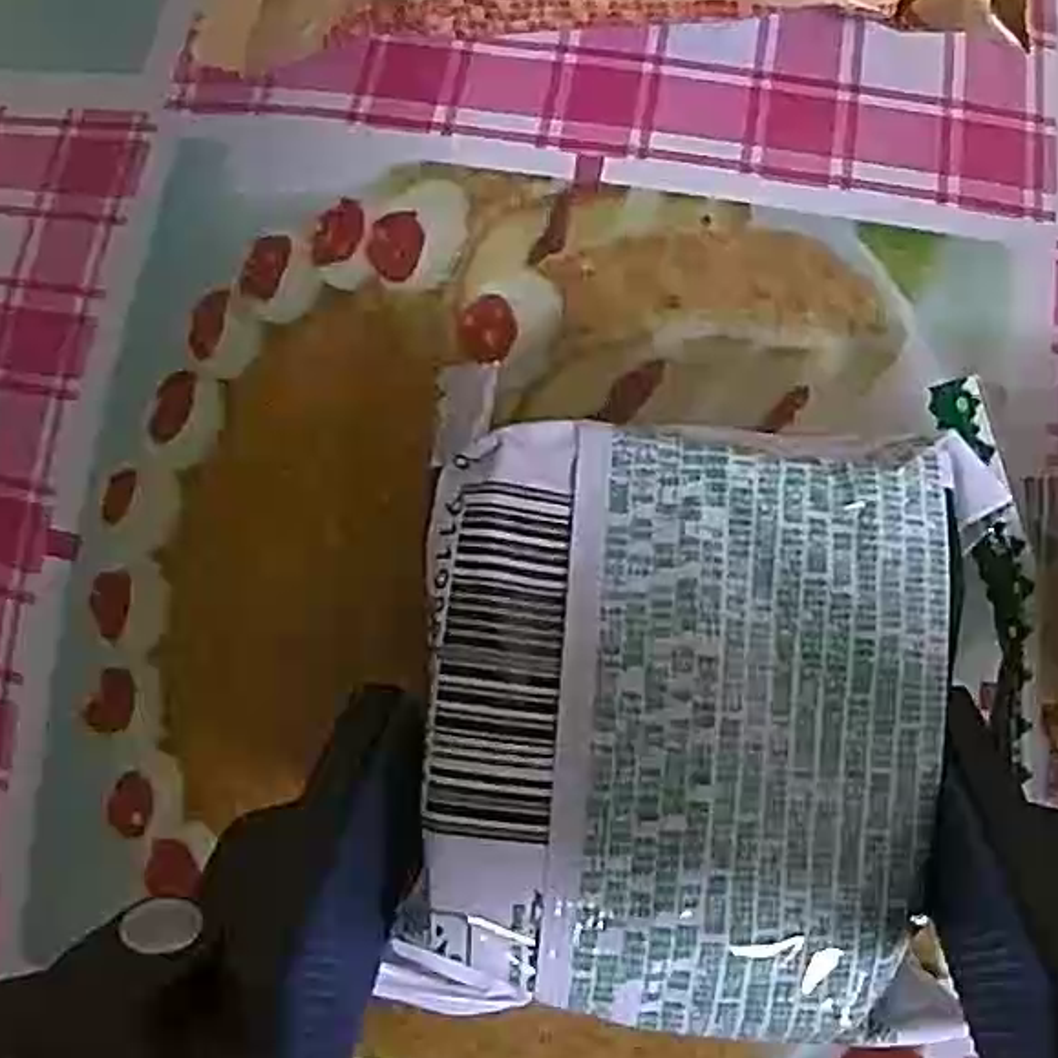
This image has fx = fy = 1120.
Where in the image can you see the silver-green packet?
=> (x=686, y=691)
